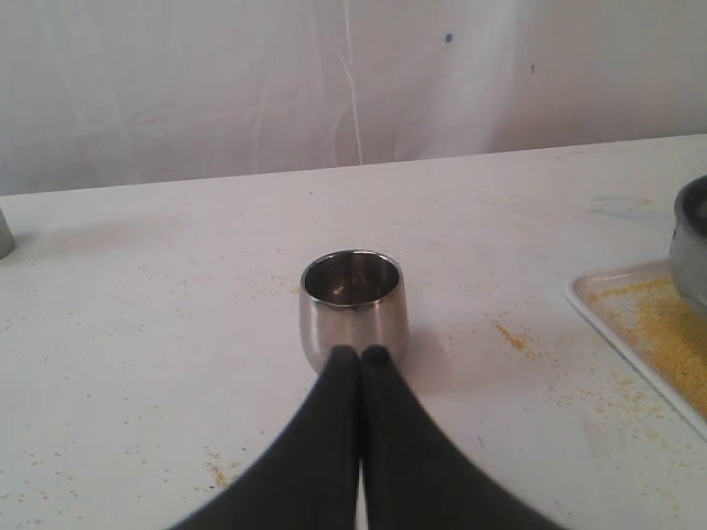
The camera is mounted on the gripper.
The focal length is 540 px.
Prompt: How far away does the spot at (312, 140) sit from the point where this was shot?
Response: 30.6 in

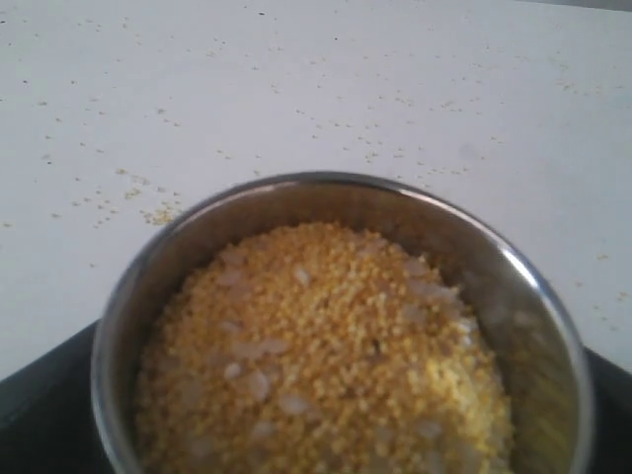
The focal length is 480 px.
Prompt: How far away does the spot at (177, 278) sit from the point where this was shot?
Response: 3.4 in

